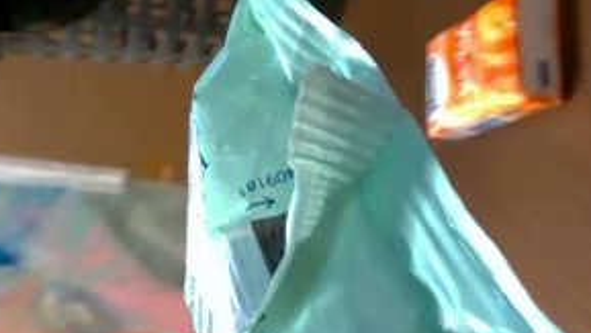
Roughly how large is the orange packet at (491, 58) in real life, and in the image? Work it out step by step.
Physical size ≈ 5.4 cm
Endpoints: (488, 4), (495, 124)
Size in the image = √((495 − 488)² + (124 − 4)²) = 120 px
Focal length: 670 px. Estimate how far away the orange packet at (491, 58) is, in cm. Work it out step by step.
Depth = focal length × physical size / size in the image = 670 × 5.4 / 120 = 30.2 cm
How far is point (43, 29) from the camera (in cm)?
27.6
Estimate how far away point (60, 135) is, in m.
0.933
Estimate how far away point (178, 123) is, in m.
0.984
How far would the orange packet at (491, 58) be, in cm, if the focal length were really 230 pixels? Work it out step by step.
Depth = focal length × physical size / size in the image = 230 × 5.4 / 120 = 10.3 cm
